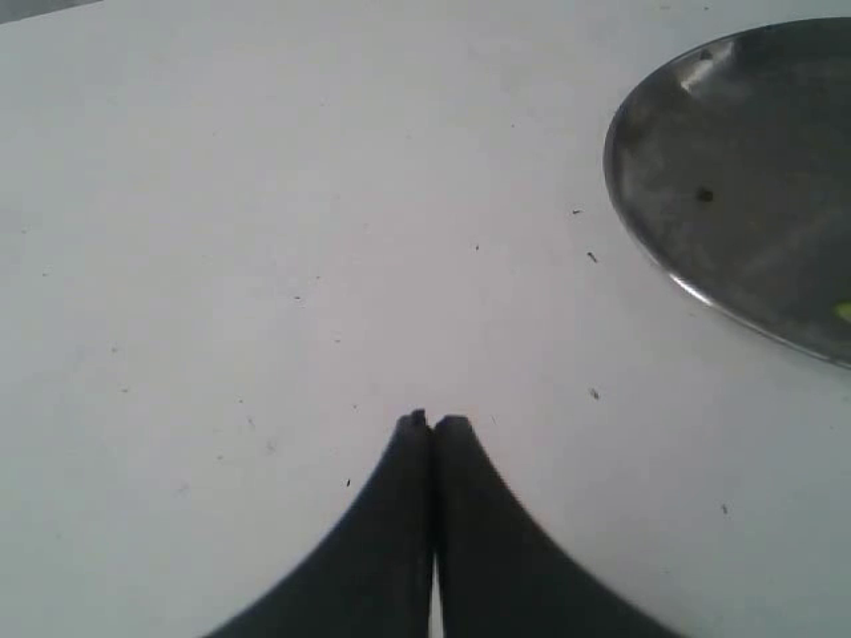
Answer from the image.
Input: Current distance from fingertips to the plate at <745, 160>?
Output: The gap is 27.2 cm.
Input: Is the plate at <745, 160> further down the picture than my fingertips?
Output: No.
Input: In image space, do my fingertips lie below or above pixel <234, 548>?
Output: The fingertips appear above pixel <234, 548> in the picture.
